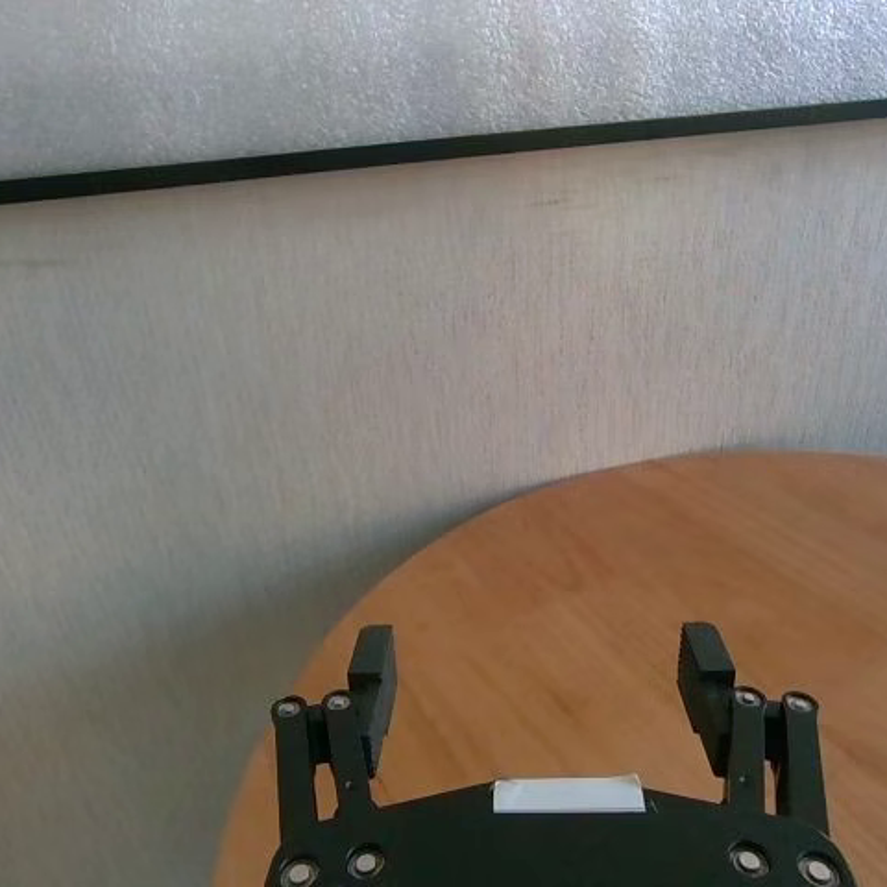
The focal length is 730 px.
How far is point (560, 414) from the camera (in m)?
0.53
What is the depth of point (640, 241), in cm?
48.9
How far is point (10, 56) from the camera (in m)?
0.34
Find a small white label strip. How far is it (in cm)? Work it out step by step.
Position in the image: (614, 793)
Endpoints: (494, 793), (642, 793)
Span in pixels = 642 - 494 = 148 px
Actual span ≈ 2.2 cm
Depth = focal length · actual span / span in pixels = 730 · 2.2 / 148 = 10.9 cm
